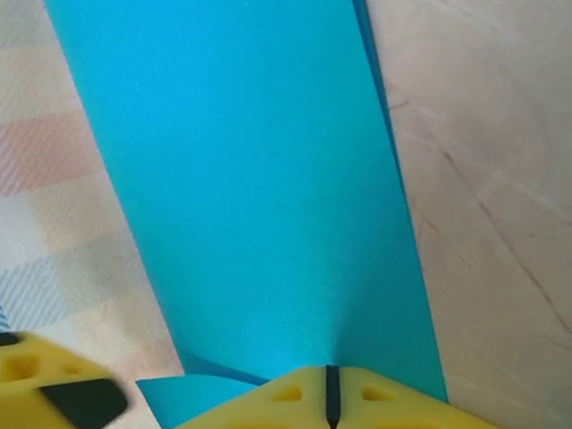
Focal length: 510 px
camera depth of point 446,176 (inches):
2.4
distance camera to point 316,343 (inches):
3.8
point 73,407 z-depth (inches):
6.3
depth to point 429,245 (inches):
2.7
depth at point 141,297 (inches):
7.0
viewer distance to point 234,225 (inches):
4.2
